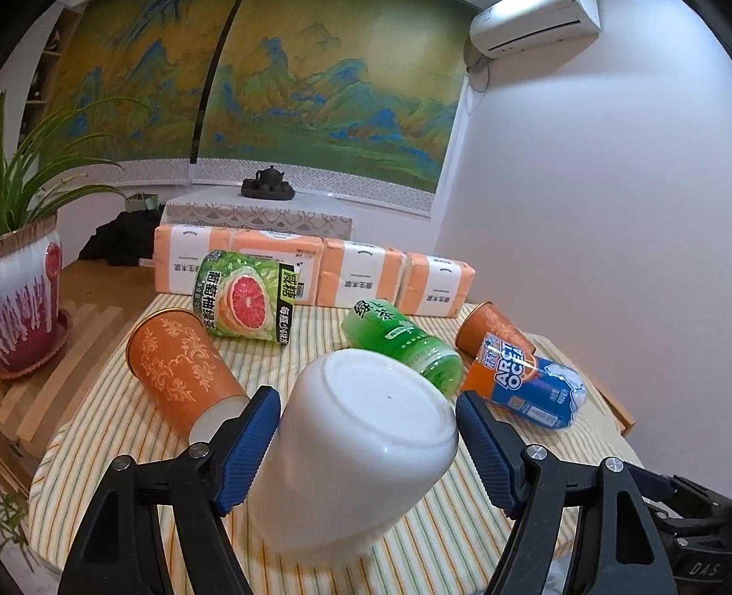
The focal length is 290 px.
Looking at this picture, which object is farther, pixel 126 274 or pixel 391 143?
pixel 391 143

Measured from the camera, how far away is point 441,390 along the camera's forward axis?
23.6 cm

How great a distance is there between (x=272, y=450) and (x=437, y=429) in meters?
0.065

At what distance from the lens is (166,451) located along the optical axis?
14.4 centimetres

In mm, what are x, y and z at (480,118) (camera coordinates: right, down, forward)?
(686, -1090, 1440)

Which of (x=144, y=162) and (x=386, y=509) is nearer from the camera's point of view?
(x=386, y=509)

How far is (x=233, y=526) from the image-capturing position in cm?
11.5

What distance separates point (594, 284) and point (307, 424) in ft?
3.404

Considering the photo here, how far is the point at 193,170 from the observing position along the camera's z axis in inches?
54.12

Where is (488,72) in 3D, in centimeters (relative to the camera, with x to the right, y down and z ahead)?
(75.7, -142.0, 132.3)

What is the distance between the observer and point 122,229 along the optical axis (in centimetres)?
96.6

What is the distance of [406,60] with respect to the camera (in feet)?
4.377

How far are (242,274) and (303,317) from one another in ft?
0.402

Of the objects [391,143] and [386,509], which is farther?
[391,143]

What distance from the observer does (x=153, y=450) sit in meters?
0.140

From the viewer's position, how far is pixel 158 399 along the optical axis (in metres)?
0.142

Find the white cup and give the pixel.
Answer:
(362,444)

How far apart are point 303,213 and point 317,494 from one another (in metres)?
0.989
